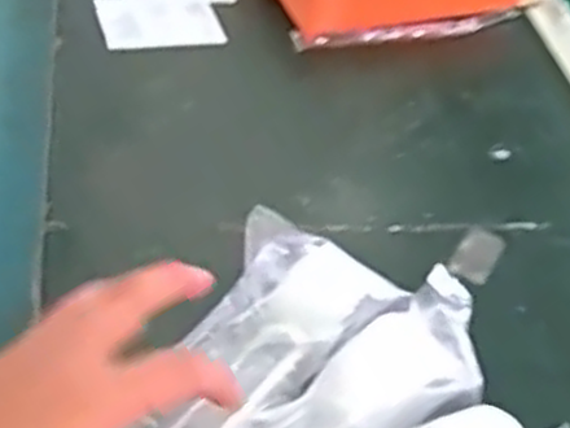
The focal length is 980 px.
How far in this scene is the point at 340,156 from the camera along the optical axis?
674 millimetres

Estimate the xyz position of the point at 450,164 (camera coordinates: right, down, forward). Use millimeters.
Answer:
(117, -35, 692)

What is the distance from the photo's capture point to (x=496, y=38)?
2.706ft

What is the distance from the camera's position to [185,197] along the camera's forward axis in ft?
2.054

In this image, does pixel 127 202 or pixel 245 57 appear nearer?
pixel 127 202

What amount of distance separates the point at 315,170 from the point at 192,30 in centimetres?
18.9

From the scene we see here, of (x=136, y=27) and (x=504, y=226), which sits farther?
(x=136, y=27)

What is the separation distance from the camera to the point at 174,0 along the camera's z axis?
31.54 inches

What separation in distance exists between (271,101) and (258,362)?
0.905 feet

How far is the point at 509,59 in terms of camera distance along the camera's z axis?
80.0 centimetres

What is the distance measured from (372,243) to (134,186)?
15.4 centimetres

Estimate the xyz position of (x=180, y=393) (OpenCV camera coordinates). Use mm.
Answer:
(-39, 67, 379)

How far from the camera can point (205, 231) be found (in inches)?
24.09

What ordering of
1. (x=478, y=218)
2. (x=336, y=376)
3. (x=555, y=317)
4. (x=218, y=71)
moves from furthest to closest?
(x=218, y=71)
(x=478, y=218)
(x=555, y=317)
(x=336, y=376)

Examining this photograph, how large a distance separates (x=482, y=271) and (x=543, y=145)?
155 mm

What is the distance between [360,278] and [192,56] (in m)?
0.297

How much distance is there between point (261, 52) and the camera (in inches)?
29.85

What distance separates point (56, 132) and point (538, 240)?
0.324 m

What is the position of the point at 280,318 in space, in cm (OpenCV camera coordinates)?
(-0.2, 5.0, 48.5)

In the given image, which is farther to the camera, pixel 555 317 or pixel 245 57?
pixel 245 57

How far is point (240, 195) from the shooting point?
62.9 centimetres

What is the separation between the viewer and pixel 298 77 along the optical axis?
73.9 centimetres

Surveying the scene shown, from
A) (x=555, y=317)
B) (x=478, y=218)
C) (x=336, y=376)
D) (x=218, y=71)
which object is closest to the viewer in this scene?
(x=336, y=376)
